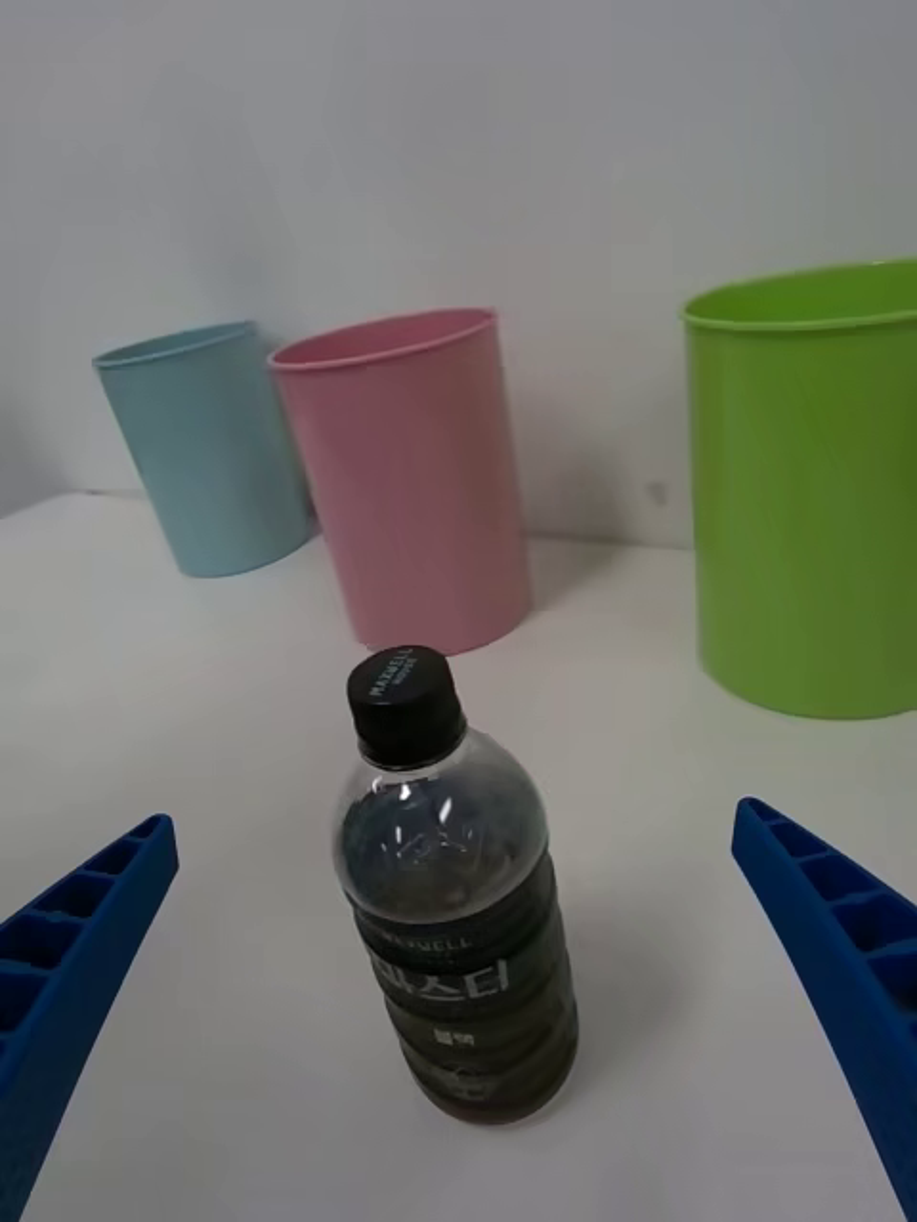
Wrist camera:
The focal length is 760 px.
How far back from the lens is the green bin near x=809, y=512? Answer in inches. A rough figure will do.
Roughly 15 in from the viewpoint.
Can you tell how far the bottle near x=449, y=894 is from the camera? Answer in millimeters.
Its depth is about 212 mm.
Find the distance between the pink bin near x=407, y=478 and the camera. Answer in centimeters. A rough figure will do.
50 cm or so.
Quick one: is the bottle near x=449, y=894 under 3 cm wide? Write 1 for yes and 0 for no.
0
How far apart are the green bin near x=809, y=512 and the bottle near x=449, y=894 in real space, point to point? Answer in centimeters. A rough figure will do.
Around 28 cm.
